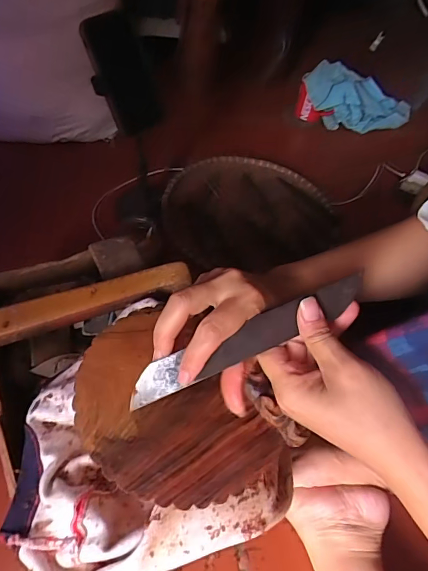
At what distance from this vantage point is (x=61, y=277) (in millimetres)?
589

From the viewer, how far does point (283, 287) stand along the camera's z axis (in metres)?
0.341

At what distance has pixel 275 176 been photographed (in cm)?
87.6

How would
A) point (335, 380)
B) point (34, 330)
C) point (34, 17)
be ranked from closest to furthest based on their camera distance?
point (335, 380) < point (34, 330) < point (34, 17)

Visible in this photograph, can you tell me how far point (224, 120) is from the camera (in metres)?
0.931

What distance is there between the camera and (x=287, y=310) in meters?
0.291

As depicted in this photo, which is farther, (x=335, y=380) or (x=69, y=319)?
(x=69, y=319)

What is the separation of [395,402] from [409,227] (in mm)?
197

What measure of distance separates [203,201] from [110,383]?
561 mm

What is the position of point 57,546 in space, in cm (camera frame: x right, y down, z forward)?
(-14.5, 24.3, 38.4)

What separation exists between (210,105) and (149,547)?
82.5 cm

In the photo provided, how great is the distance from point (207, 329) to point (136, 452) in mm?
109

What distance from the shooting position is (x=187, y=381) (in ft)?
0.929

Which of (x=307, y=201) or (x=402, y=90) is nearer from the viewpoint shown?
(x=307, y=201)

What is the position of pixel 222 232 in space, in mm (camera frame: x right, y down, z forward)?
(17, -101, 785)

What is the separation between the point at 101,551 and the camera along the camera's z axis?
14.03 inches

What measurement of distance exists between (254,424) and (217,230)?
500 millimetres

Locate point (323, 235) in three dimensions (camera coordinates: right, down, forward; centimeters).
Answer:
(21.3, -9.8, 79.9)

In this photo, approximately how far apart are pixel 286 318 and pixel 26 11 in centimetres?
84.6

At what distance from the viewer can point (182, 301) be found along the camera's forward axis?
0.915ft

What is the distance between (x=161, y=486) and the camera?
0.957ft

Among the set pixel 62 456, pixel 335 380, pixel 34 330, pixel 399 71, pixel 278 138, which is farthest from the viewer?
pixel 399 71

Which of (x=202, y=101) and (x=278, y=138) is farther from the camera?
(x=278, y=138)
